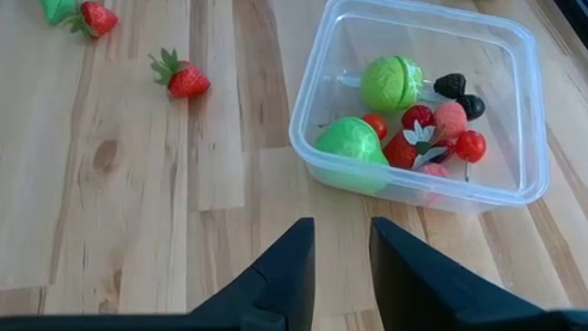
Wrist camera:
1. How wide does the hand have to open to take the toy produce near (392, 77), in millimeters? Number only.
50
2. Distance, the toy produce near (392, 77) to the strawberry near (179, 75), in millimeters? Number only.
177
